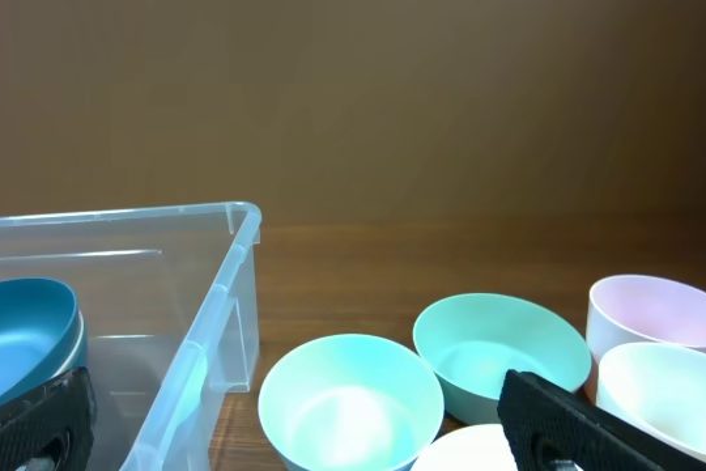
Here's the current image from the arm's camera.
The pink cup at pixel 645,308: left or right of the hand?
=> The answer is right.
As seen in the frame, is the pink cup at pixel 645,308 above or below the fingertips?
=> In the frame, the pink cup at pixel 645,308 is above the fingertips.
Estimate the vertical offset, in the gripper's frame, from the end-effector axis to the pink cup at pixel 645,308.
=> The gripper's vertical error to the pink cup at pixel 645,308, expressed in its own frame, is 10.5 centimetres down.
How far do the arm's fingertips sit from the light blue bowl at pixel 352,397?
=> It measures 25.2 centimetres.
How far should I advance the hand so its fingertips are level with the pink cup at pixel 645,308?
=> 18.6 centimetres from the fingertips.
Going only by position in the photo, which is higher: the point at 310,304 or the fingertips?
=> In the photo, the point at 310,304 appears higher than the fingertips.
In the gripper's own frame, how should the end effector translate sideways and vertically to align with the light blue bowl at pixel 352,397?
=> The gripper should go 3.3 centimetres right and 18.0 centimetres down.
